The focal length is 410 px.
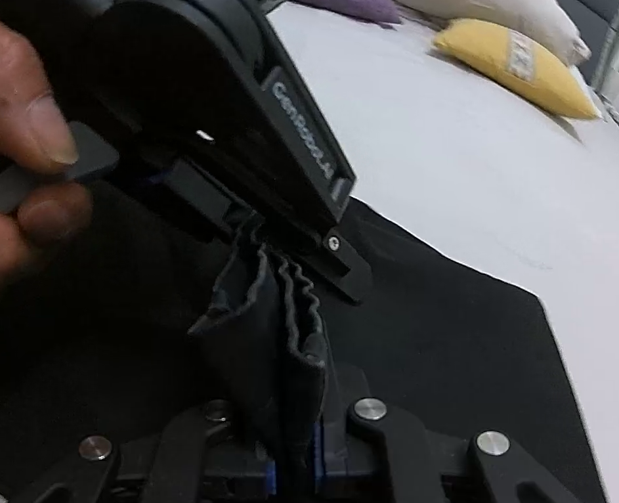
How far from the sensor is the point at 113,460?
66 millimetres

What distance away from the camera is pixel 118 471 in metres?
0.067

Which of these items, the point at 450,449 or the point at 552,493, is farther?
the point at 450,449

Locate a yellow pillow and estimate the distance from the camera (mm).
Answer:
[518, 67], 788 mm

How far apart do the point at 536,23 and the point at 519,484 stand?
1.319m

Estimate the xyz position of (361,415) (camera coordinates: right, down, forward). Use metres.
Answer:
(0.012, 0.037, 0.085)

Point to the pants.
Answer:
(452,350)

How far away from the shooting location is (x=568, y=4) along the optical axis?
1.494 m

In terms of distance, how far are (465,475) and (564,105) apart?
40.53 inches

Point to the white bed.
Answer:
[518,192]

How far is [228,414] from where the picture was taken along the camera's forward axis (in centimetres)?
8.6

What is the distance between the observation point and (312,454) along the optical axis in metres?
0.082

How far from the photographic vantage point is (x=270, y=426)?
0.272 feet

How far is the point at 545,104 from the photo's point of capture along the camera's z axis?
2.717ft

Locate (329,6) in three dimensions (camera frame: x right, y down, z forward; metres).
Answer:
(0.057, -0.597, 0.868)

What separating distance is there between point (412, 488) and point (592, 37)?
245.8 cm

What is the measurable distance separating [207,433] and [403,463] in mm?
41

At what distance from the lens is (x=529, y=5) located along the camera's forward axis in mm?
940
